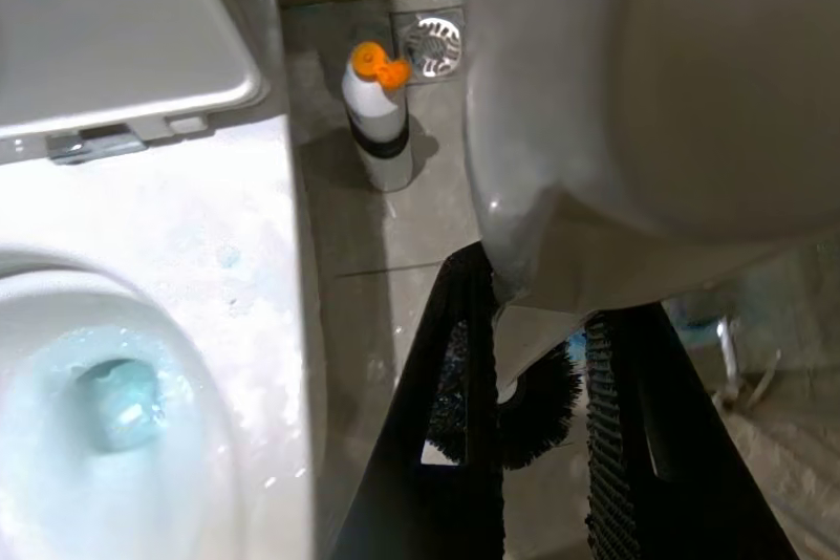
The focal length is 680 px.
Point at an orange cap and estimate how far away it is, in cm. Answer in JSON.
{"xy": [378, 68], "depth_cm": 60.5}
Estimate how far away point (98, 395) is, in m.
0.600
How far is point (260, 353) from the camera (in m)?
0.426
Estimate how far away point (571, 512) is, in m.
0.838
